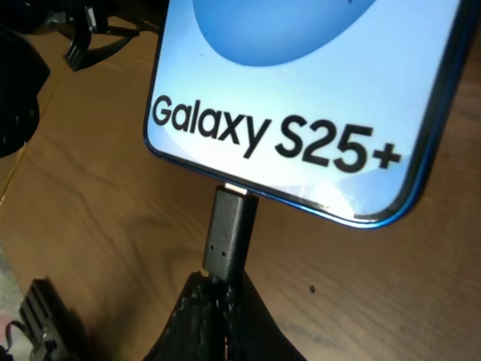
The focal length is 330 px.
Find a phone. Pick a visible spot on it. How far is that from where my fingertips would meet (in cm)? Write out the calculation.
Where the fingertips would meet: at (208, 298), depth ≈ 9.5 cm
Phone: at (303, 90), depth ≈ 7.0 cm
Forward = object depth - fingertip depth = 7.0 - 9.5 = -2.5 cm
Right of the fingertips ≈ 2.0 cm
Down from the fingertips ≈ -5.4 cm
Straight-line distance = √(forward² + right² + down²) = √((-2.5)² + 2.0² + (-5.4)²) = 6.3 cm
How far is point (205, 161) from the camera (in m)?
0.084
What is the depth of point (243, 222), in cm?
8.1
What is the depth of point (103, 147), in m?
0.551
